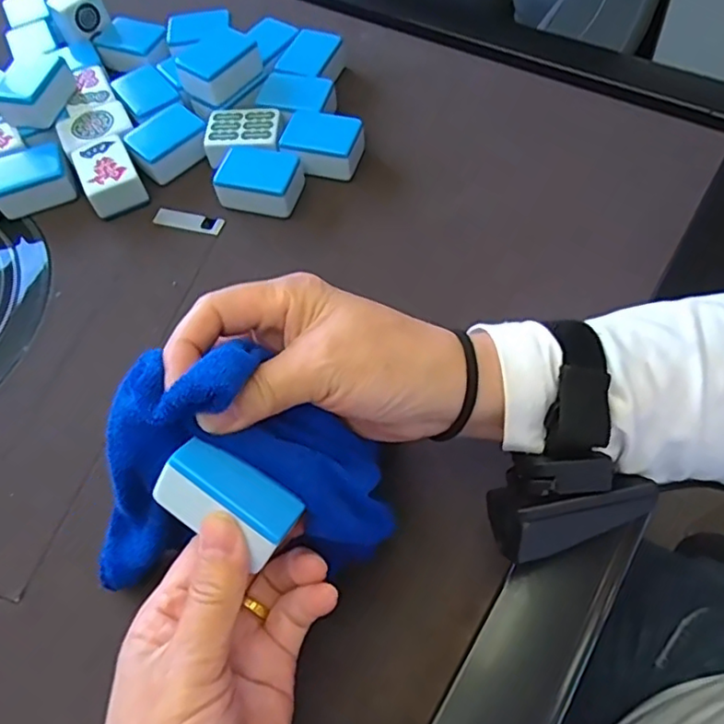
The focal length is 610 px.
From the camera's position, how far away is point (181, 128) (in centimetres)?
44.5

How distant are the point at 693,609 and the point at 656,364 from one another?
0.977ft

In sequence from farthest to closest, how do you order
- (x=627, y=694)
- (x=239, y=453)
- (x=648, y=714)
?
(x=627, y=694) → (x=648, y=714) → (x=239, y=453)

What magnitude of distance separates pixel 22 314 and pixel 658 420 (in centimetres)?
38.0

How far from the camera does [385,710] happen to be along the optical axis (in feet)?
0.910

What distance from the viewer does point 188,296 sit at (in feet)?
1.318

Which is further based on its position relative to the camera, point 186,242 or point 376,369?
point 186,242

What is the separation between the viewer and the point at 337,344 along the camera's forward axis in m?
0.247

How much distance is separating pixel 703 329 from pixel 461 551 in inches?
6.09

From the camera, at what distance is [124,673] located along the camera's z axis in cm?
21.8

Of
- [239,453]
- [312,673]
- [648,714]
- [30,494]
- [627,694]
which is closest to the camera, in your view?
[239,453]

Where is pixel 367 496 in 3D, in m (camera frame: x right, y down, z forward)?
(0.003, 0.057, 0.260)

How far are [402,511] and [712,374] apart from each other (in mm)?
160

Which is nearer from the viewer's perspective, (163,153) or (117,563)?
(117,563)

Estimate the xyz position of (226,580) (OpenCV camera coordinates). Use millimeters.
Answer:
(-49, 79, 222)

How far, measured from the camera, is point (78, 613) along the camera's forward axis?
0.311 m

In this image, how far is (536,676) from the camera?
460 millimetres

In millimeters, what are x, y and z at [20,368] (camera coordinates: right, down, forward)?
(-212, 4, 381)

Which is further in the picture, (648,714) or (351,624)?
(648,714)

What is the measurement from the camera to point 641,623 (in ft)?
1.530

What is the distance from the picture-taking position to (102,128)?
17.58 inches

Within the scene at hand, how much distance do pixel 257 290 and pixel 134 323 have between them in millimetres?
172

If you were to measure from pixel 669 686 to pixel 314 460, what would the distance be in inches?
13.67
